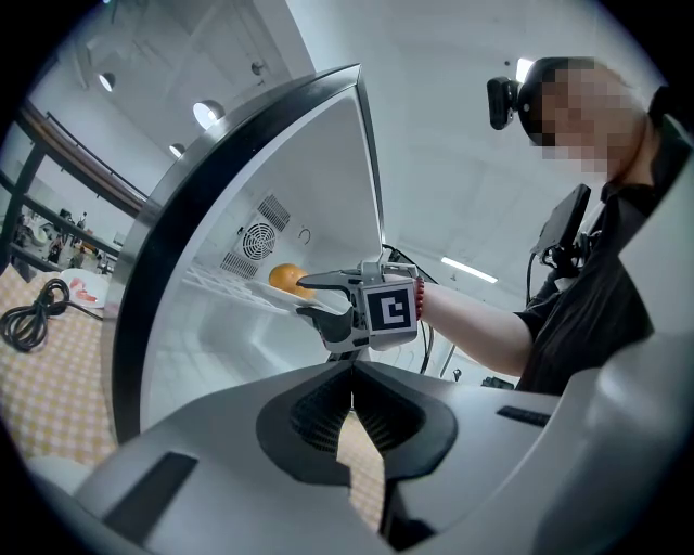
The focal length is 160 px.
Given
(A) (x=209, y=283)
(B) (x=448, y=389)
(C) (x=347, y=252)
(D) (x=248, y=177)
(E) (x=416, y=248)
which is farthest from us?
(E) (x=416, y=248)

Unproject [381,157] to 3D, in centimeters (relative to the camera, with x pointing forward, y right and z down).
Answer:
(179.1, 39.8, -154.4)

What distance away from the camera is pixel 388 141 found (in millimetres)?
1739

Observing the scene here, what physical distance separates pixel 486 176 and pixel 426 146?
3.463 ft

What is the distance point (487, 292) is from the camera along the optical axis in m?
4.242

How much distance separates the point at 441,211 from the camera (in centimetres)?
297.5

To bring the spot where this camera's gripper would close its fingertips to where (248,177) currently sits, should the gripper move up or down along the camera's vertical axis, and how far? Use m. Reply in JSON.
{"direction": "up", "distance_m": 0.120}

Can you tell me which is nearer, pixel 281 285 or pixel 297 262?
pixel 281 285

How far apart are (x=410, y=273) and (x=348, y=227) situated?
0.646 ft

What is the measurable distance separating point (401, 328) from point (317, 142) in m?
0.265

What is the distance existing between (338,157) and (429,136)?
283.1 centimetres

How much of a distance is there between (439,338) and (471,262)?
164.31 inches

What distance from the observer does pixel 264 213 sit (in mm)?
312

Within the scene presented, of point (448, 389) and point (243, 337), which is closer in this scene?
point (448, 389)

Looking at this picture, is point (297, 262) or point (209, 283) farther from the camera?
point (297, 262)

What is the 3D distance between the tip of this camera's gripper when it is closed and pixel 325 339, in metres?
0.105

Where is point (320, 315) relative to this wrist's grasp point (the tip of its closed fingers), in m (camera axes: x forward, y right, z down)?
(0.119, -0.050, 0.000)

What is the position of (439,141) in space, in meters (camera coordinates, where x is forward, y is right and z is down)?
(1.844, 1.347, -2.064)

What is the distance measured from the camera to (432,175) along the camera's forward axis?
7.898 feet

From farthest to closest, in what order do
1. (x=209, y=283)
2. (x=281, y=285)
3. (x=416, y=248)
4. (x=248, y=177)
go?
1. (x=416, y=248)
2. (x=281, y=285)
3. (x=209, y=283)
4. (x=248, y=177)

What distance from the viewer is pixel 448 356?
51.5cm

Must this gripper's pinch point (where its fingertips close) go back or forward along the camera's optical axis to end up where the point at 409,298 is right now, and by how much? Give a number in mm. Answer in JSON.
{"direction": "forward", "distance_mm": 52}

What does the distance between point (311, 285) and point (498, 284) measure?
17.985 feet

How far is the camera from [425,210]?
3171mm

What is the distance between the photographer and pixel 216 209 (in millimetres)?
78

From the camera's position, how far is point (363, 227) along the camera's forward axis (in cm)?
36.0

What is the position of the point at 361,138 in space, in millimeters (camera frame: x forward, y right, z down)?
(167, 15, -175)
